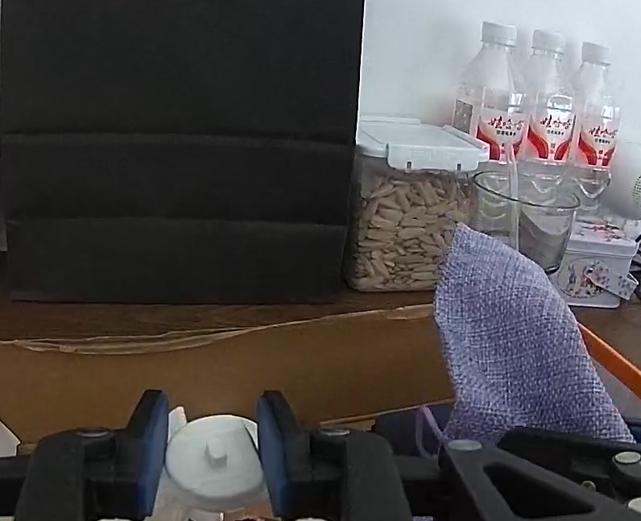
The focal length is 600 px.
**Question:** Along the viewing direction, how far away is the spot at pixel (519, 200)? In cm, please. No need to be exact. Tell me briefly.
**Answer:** Close to 47 cm.

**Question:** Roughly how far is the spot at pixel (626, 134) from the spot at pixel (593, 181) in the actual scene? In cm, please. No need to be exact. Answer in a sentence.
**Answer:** The distance is about 11 cm.

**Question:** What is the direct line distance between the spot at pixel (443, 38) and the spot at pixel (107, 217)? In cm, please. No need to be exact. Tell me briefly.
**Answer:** Somewhere around 34 cm.

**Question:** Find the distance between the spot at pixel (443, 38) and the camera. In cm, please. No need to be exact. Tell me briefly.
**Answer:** Estimated at 53 cm.

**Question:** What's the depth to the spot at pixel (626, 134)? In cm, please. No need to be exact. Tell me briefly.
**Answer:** 62 cm.

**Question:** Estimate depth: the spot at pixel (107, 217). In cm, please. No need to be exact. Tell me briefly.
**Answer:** Estimated at 41 cm.

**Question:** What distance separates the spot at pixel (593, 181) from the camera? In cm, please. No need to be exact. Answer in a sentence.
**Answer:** It's roughly 57 cm from the lens.

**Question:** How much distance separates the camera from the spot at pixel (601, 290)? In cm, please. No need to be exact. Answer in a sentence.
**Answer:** I'd say 51 cm.

